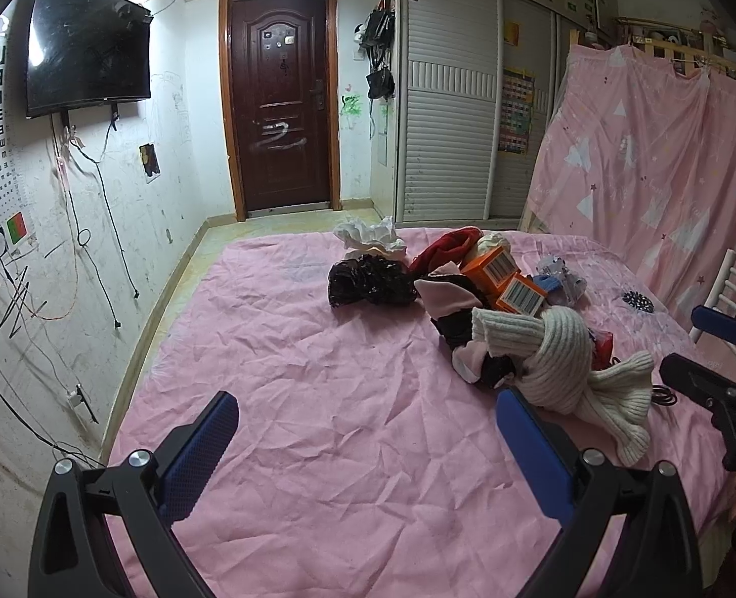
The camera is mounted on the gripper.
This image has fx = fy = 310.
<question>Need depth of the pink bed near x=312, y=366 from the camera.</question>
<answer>Estimated at 0.211 m.</answer>
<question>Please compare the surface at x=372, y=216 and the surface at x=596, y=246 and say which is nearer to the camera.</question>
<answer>Closer: the surface at x=596, y=246</answer>
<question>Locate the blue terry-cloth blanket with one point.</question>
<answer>I can't answer that: there isn't a blue terry-cloth blanket in the photo.</answer>
